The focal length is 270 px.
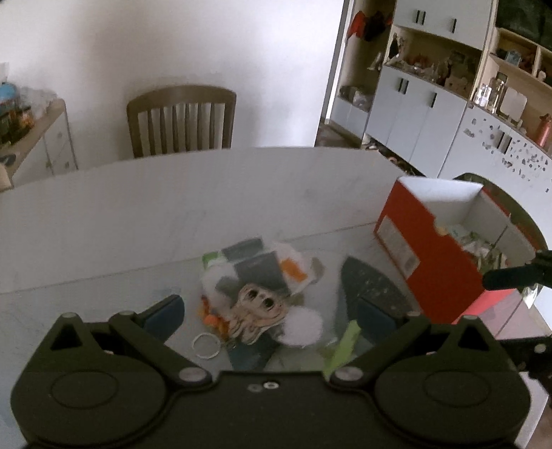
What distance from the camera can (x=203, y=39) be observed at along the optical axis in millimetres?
874

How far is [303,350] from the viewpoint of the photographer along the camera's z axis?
0.252 meters

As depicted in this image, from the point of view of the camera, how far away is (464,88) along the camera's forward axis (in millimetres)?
1548

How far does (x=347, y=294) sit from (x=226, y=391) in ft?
0.937

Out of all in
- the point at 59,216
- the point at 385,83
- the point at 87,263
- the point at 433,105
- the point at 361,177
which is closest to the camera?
the point at 87,263

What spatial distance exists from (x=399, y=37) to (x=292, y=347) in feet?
9.202

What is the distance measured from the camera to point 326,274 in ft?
1.105

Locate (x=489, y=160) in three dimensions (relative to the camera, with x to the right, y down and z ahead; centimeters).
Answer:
(154.0, -48.4, 141.2)

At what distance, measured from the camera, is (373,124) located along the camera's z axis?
2.434m

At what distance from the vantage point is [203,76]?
3.248ft

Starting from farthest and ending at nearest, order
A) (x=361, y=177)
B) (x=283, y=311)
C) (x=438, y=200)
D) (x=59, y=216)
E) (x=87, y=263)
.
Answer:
(x=361, y=177)
(x=438, y=200)
(x=59, y=216)
(x=87, y=263)
(x=283, y=311)

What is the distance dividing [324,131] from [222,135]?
2.059 meters

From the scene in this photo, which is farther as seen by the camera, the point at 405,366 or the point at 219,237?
the point at 219,237

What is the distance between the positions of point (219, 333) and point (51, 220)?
35.4 centimetres

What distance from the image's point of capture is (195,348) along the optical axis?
0.236 metres

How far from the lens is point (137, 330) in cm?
7.8

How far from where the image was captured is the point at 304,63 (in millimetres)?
1122

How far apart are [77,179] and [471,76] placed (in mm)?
2628

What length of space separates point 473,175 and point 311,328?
0.856 m

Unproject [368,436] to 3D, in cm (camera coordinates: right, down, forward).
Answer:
(1.7, 3.9, 3.5)

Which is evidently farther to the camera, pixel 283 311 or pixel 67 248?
pixel 67 248

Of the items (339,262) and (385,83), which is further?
(385,83)

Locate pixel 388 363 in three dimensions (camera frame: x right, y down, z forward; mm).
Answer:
(33, 40, 64)
